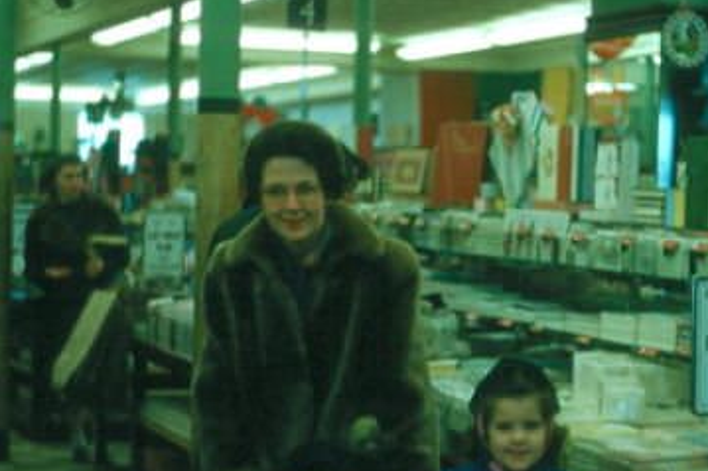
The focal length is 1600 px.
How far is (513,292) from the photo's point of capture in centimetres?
682

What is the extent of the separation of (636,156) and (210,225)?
1.71 metres

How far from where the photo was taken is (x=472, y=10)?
2177 cm

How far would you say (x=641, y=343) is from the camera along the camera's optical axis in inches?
219

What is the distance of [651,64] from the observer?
799cm

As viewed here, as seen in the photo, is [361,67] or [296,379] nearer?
[296,379]

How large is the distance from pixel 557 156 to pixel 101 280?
451cm

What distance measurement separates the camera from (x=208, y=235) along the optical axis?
6498 millimetres

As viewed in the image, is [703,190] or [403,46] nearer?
[703,190]

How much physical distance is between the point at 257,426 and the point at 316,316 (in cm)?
31

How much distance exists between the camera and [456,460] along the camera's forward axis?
5.61 metres

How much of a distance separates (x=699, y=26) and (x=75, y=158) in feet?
15.3

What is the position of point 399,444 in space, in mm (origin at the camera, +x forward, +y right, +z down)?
(3874, 110, 505)

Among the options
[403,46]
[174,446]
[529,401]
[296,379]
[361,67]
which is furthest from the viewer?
[403,46]

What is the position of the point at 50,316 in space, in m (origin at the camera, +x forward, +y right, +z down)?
(10.48, -1.96, 0.52)

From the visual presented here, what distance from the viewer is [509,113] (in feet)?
22.7

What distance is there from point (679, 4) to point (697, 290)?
11.4 ft

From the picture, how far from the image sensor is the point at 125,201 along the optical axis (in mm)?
15368

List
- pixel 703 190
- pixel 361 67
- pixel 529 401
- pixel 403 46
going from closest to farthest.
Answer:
1. pixel 529 401
2. pixel 703 190
3. pixel 361 67
4. pixel 403 46

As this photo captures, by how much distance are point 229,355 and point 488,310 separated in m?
2.74

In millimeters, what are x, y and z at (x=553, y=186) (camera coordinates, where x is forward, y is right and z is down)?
(6651, 829, -206)

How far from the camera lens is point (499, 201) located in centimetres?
697

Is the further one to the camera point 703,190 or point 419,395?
point 703,190
